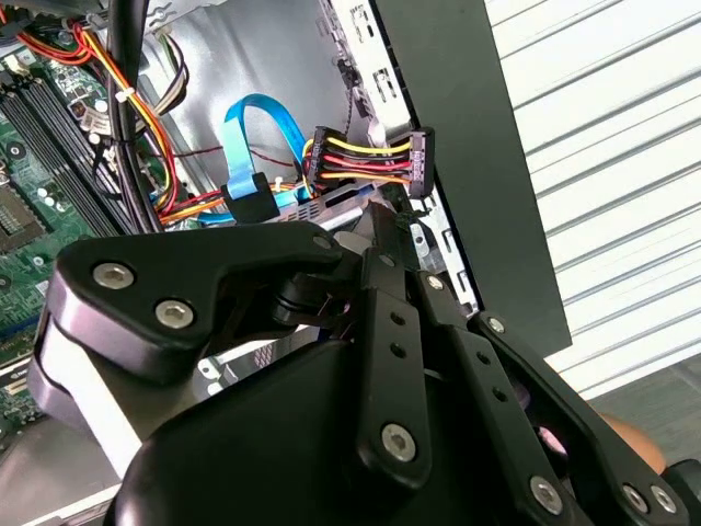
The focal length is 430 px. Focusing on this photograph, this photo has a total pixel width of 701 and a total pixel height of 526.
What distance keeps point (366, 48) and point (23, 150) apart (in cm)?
26.8

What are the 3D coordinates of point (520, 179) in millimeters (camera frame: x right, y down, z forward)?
(70, -33, 176)

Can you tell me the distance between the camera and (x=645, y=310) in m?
0.43

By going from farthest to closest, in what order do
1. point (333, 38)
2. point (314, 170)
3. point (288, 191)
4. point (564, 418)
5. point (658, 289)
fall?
point (658, 289) → point (333, 38) → point (288, 191) → point (314, 170) → point (564, 418)

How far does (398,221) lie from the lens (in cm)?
16.0

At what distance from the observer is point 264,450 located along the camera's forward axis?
0.06 m

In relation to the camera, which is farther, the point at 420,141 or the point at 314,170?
the point at 314,170

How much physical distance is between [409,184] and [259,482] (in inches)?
4.84

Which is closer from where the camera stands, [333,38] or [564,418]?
[564,418]

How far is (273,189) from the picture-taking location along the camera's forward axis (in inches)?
10.66

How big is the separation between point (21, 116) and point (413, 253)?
0.935 ft

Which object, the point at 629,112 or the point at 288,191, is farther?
the point at 629,112

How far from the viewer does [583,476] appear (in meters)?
0.09

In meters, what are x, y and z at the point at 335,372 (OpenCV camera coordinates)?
(-0.003, 0.021, 0.082)

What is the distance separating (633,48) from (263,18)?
0.28m

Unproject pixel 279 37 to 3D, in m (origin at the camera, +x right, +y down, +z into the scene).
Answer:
(-0.048, -0.154, 0.298)

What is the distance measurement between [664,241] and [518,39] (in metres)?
0.24

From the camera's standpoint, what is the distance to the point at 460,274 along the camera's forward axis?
19.6 centimetres

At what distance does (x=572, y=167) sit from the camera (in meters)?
0.36

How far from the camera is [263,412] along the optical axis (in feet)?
0.22

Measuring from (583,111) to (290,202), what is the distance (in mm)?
251

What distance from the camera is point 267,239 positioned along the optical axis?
0.10 meters

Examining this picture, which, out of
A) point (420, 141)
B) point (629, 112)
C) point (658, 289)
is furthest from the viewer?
point (658, 289)
